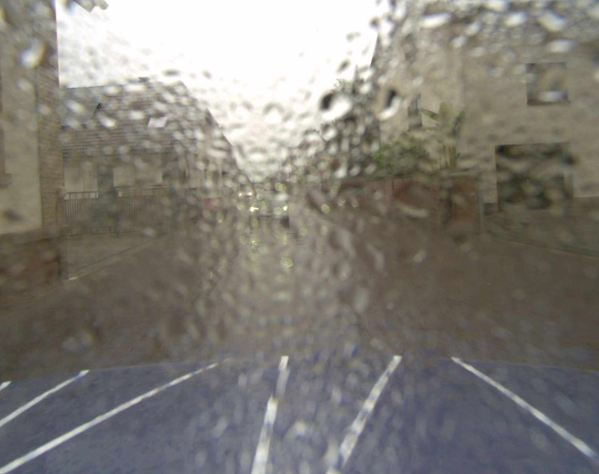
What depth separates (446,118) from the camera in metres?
10.8

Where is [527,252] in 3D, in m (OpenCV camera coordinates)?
(4.85, 0.27, 7.45)

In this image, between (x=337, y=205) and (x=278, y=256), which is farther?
(x=337, y=205)

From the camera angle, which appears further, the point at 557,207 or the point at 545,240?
the point at 557,207

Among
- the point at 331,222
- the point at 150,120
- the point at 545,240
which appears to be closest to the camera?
the point at 545,240

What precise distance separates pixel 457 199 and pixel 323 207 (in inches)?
566

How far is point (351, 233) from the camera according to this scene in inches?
442

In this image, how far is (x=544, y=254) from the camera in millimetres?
7204

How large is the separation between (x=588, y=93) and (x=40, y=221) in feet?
48.6

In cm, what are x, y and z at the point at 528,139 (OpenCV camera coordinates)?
(716, -309, 1043)

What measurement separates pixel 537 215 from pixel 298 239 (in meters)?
7.69

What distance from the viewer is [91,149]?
55.0ft

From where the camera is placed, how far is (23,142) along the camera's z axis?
472 cm

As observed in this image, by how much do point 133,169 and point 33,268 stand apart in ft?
43.4

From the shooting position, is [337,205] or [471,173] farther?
[337,205]

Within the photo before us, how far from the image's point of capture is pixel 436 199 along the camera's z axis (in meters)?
10.0

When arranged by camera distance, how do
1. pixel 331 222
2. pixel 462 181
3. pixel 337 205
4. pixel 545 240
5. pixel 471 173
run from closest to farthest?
pixel 545 240
pixel 462 181
pixel 471 173
pixel 331 222
pixel 337 205

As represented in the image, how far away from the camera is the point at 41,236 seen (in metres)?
5.14

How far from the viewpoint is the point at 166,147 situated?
16160mm

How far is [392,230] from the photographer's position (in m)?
11.1

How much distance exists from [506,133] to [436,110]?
8.27 feet

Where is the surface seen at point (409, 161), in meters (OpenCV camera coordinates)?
(4.38, -3.03, 13.23)

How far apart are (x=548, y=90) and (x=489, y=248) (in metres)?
6.76
